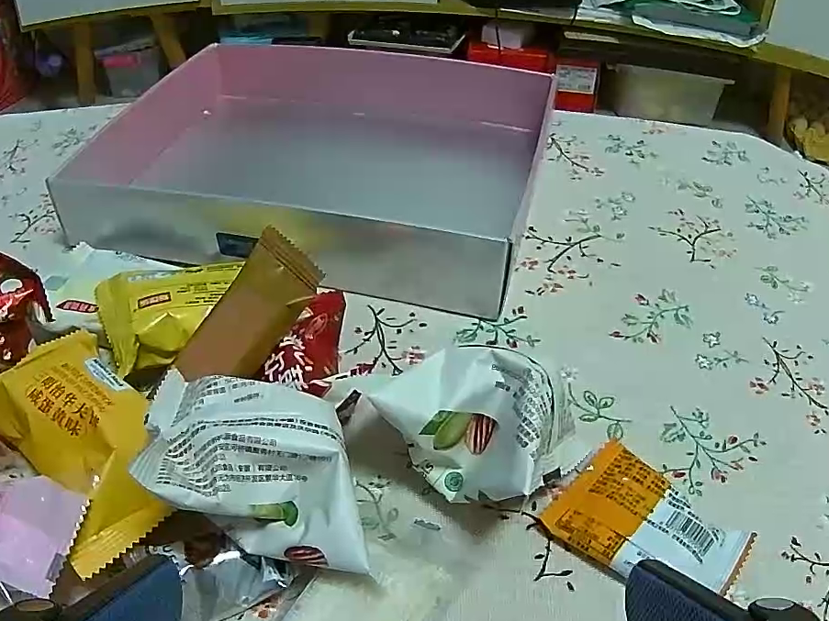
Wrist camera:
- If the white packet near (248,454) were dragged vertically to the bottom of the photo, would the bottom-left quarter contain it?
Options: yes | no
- yes
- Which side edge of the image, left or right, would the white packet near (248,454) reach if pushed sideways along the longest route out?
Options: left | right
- right
